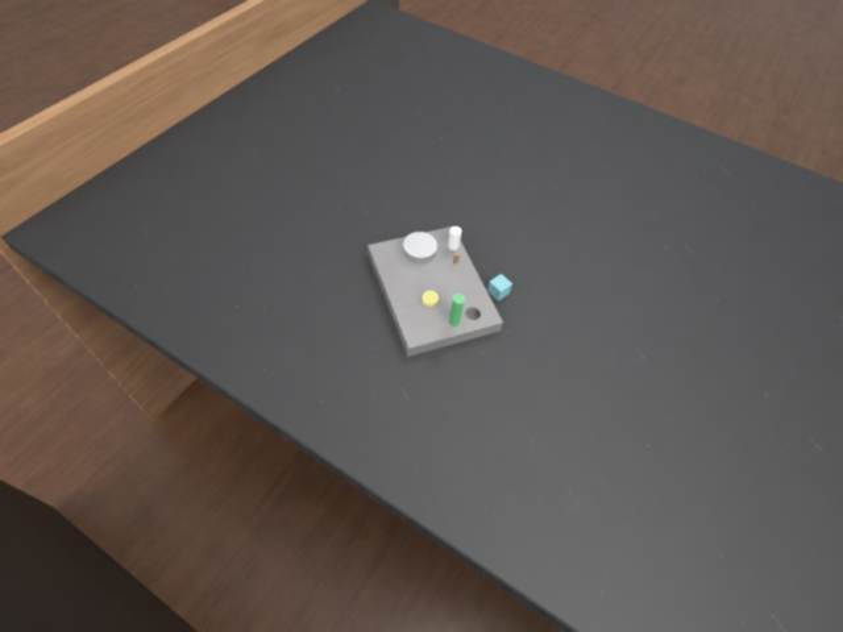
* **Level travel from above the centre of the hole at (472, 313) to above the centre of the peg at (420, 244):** 0.120 m
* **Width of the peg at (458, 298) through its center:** 0.014 m
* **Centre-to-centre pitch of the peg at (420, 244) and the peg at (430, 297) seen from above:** 0.082 m
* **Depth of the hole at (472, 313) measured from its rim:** 0.015 m
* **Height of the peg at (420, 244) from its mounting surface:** 0.014 m
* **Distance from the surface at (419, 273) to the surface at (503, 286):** 0.111 m
